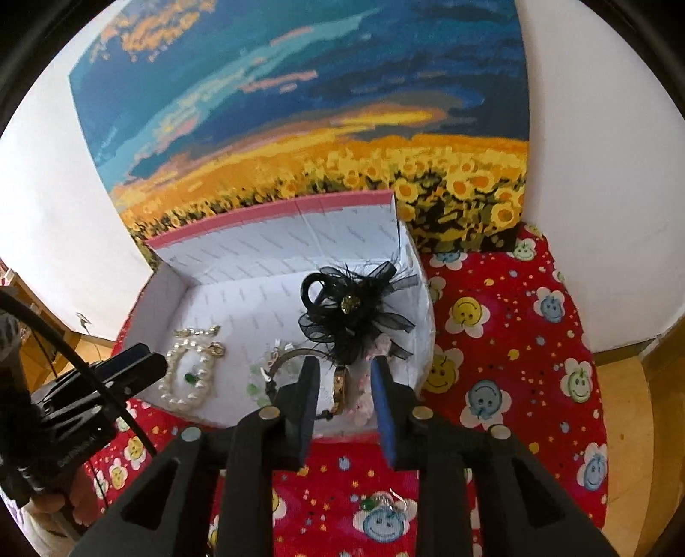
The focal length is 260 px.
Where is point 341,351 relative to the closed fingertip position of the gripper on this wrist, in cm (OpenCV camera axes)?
(-0.3, 0.1, 5.1)

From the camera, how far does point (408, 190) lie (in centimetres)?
20.9

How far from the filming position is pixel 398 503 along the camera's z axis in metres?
0.127

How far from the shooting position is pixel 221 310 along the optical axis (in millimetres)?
262

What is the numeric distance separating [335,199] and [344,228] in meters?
0.032

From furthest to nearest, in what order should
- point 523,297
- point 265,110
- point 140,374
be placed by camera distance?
1. point 523,297
2. point 265,110
3. point 140,374

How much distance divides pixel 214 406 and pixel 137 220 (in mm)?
272

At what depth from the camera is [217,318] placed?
0.837ft

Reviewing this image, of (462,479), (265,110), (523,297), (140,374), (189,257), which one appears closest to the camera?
(462,479)

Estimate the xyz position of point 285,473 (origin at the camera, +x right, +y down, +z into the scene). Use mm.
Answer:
(-42, 125, 153)

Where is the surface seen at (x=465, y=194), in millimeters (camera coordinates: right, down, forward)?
(107, -90, 201)

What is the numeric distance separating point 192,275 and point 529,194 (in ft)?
1.354

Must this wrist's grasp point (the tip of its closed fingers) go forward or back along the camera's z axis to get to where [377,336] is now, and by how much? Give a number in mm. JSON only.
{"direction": "forward", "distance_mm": 58}

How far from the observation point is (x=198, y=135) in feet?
0.611

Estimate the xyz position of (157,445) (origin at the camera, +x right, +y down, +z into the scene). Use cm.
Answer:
(-17.9, 14.3, 17.5)

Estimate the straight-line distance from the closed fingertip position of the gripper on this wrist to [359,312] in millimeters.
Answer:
57

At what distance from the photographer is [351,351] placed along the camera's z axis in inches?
7.07

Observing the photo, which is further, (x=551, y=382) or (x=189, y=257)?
(x=189, y=257)

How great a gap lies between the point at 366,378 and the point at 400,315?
0.055m

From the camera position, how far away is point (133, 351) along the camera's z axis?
0.158 metres

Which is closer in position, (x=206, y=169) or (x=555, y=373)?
(x=555, y=373)

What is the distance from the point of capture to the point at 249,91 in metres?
0.156

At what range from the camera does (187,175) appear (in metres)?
0.218

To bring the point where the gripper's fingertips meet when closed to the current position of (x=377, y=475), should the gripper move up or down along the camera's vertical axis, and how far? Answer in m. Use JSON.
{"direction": "down", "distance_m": 0.080}

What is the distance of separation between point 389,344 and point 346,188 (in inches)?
5.37

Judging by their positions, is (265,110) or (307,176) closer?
(265,110)

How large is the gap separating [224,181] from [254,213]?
0.063 meters
